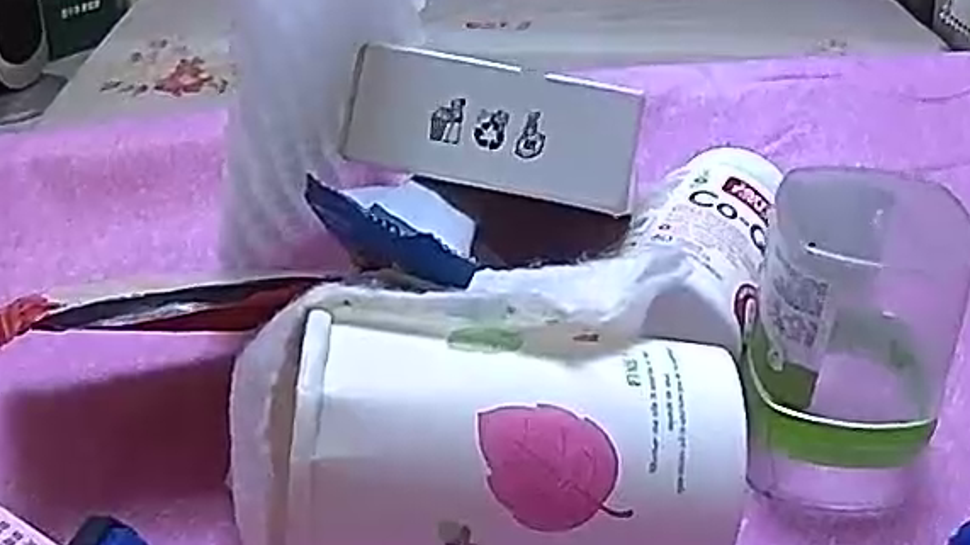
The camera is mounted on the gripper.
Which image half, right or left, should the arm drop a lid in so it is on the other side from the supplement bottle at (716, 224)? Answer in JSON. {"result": "left"}
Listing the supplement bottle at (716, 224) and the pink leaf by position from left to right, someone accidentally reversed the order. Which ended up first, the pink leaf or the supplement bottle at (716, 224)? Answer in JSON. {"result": "the supplement bottle"}
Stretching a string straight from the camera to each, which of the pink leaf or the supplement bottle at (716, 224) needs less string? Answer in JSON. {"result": "the pink leaf"}
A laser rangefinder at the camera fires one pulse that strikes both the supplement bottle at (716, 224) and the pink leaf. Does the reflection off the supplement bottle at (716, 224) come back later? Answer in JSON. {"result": "yes"}
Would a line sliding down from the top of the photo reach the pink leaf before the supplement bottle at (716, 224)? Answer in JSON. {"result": "no"}
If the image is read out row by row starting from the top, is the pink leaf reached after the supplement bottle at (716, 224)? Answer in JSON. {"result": "yes"}
